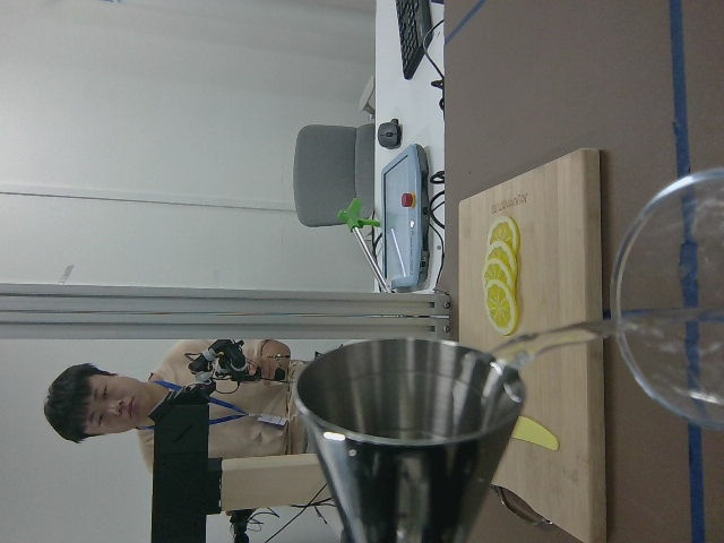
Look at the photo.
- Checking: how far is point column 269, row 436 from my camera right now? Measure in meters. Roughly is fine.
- 1.69 meters from the camera.
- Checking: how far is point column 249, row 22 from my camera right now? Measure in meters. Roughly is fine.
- 2.44 meters from the camera.
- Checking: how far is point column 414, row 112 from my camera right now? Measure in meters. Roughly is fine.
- 1.18 meters from the camera.
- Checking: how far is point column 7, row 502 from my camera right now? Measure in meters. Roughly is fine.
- 2.20 meters from the camera.
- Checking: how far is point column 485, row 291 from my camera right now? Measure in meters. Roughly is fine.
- 0.57 meters from the camera.
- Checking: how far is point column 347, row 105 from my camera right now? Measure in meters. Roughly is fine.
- 2.80 meters from the camera.
